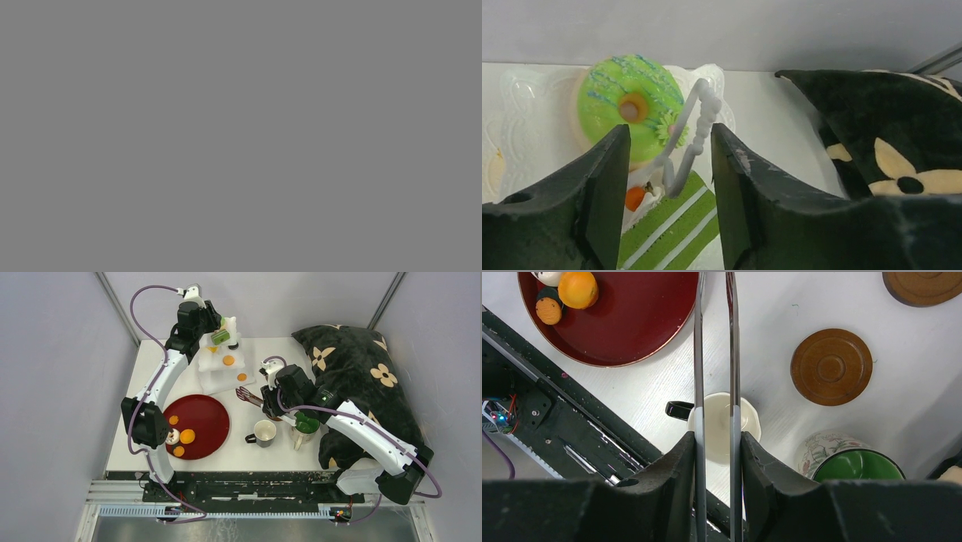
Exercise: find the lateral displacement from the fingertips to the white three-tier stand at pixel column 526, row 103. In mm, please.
82mm left.
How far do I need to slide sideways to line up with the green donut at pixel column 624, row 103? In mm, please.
27mm left, approximately.
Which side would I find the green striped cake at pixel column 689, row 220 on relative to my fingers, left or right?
The green striped cake at pixel column 689, row 220? right.
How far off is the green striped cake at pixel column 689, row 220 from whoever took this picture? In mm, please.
185mm from the camera.
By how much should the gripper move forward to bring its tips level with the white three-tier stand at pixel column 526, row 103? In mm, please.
About 35mm along the axis.
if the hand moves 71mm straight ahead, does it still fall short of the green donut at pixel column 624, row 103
Nope
